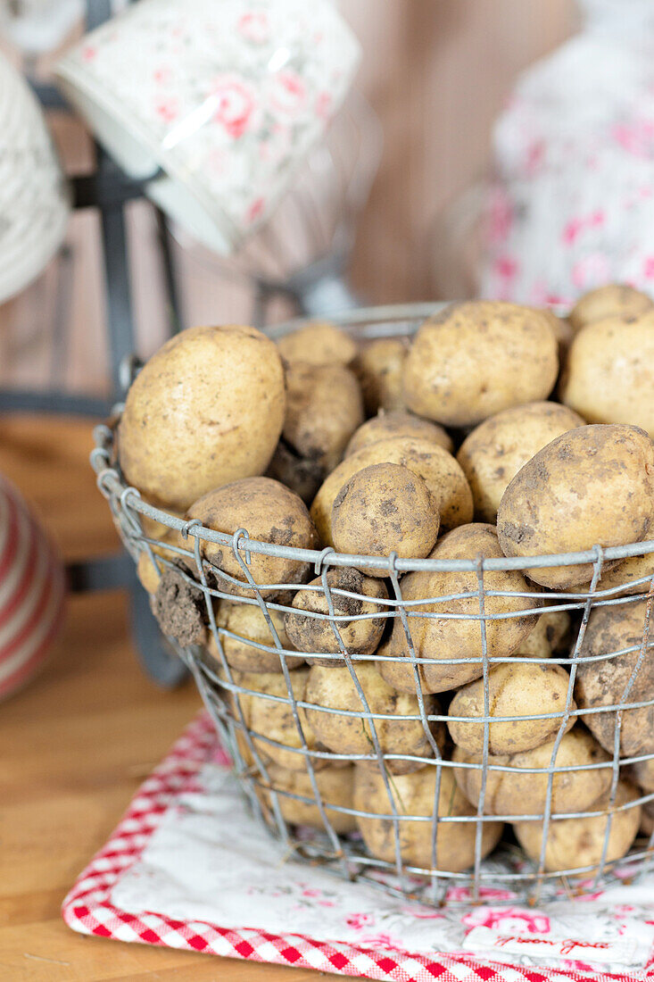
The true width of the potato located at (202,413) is 6 centimetres.
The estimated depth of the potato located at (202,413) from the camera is 49 centimetres.
